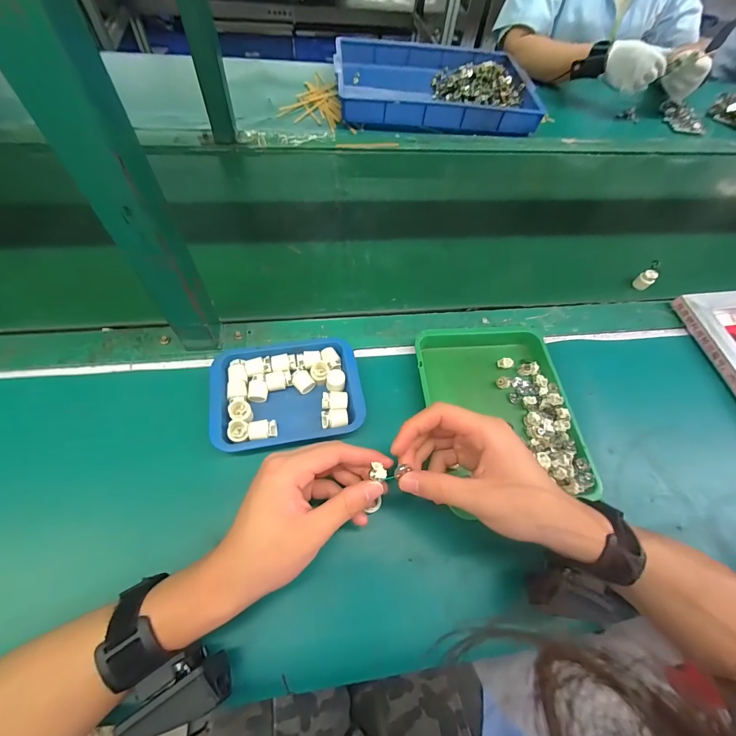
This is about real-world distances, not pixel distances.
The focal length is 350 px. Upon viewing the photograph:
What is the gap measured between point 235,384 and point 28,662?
10.00 inches

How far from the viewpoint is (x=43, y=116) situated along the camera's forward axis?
0.192m

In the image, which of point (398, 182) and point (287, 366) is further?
point (398, 182)

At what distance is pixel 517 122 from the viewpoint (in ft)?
2.204

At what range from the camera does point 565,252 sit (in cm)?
53.2

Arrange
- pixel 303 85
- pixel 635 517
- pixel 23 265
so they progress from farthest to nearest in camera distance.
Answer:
pixel 303 85 > pixel 23 265 > pixel 635 517

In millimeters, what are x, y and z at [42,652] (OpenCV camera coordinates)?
(-243, 213, 259)

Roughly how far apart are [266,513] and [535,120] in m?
0.822

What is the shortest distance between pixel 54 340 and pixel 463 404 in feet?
1.546

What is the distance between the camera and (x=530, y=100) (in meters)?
0.698

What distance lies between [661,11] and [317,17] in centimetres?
122.5

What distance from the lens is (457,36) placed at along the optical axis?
1453 millimetres

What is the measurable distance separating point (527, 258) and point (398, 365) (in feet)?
0.975

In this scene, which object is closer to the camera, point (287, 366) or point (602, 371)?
point (287, 366)

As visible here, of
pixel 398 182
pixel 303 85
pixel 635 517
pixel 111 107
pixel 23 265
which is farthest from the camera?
pixel 303 85

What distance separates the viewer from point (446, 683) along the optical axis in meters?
0.397

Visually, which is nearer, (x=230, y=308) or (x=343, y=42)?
(x=230, y=308)

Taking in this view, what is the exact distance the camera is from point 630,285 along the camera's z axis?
0.527 m

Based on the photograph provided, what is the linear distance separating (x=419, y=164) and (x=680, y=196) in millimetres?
904

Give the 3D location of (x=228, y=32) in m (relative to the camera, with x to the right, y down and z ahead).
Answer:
(-0.573, -1.379, 1.422)

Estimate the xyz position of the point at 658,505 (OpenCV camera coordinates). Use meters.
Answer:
(0.306, 0.144, 0.364)

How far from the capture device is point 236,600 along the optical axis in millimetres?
239

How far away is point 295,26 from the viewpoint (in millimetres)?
1414
